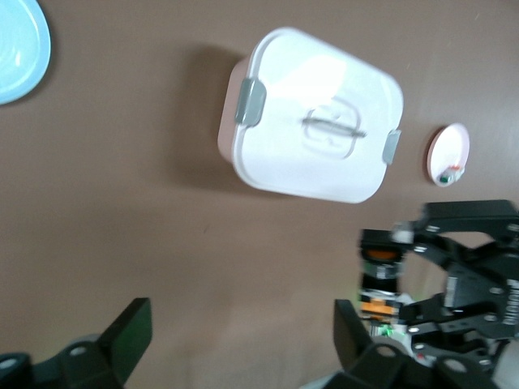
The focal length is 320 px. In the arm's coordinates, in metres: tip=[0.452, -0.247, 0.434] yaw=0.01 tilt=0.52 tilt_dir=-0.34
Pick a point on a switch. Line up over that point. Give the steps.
Switch: at (381, 276)
Going straight down, the gripper lands at: (133, 179)
Error right in the image ≈ 0.139 m
Error up in the image ≈ -0.030 m
Image right, in the arm's axes = (cos(yaw), sin(yaw)) = (cos(0.01), sin(0.01)) = (1.000, 0.010)
Image up, in the arm's axes = (-sin(yaw), cos(yaw)) = (-0.010, 1.000)
Move = error right × image right + error up × image up = 0.139 × (1.000, 0.010) + (-0.030) × (-0.010, 1.000) = (0.139, -0.029) m
Target = tip + move = (0.452, -0.247) + (0.139, -0.029) = (0.591, -0.276) m
Length of the move = √(0.139² + (-0.029)²) = 0.142 m
Lined up already (within 0.02 m)? 0.142 ≥ 0.02, so no
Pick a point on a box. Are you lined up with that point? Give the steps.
Box: at (312, 130)
Going straight down, the gripper lands at: (133, 179)
Error right in the image ≈ 0.259 m
Error up in the image ≈ 0.075 m
Image right, in the arm's axes = (cos(yaw), sin(yaw)) = (cos(0.01), sin(0.01)) = (1.000, 0.010)
Image up, in the arm's axes = (-sin(yaw), cos(yaw)) = (-0.010, 1.000)
Move = error right × image right + error up × image up = 0.259 × (1.000, 0.010) + 0.075 × (-0.010, 1.000) = (0.258, 0.078) m
Target = tip + move = (0.452, -0.247) + (0.258, 0.078) = (0.710, -0.169) m
Length of the move = √(0.258² + 0.078²) = 0.270 m
Lined up (within 0.02 m)? 0.270 ≥ 0.02, so no
